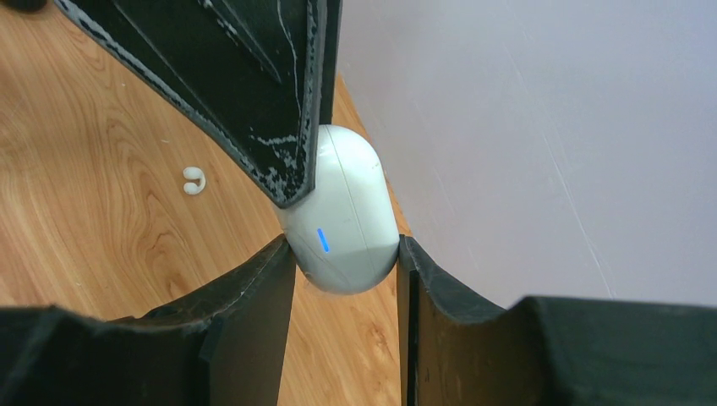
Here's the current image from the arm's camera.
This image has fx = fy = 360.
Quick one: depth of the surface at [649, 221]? 14.9 inches
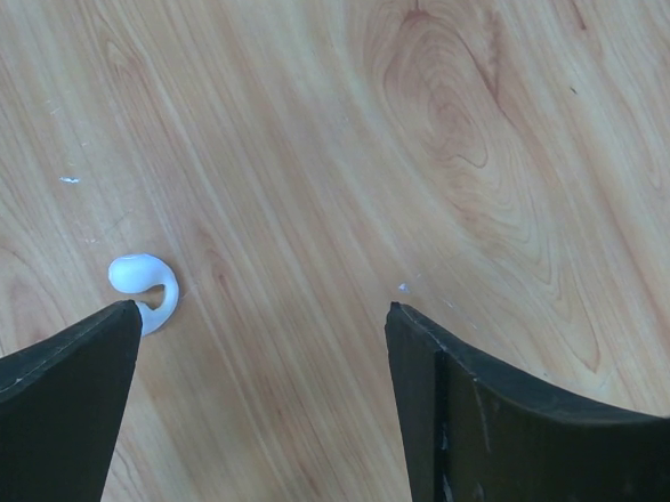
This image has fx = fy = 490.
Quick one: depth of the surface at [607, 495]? 2.2 inches
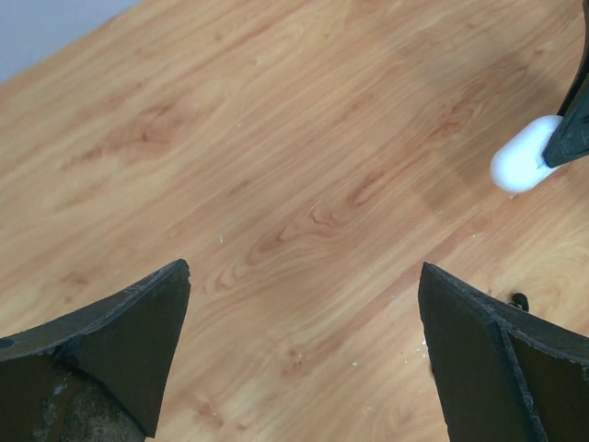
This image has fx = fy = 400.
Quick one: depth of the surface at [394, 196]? 16.0 inches
